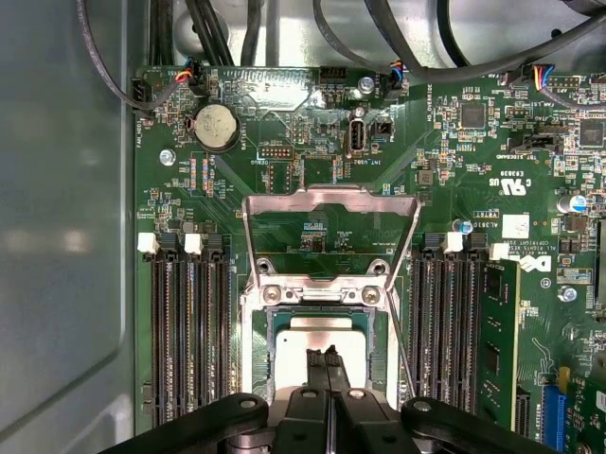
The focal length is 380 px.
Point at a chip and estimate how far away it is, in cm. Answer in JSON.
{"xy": [472, 111], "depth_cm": 17.9}
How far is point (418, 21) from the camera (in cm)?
19.1
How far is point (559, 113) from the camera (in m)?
0.179
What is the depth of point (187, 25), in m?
0.193
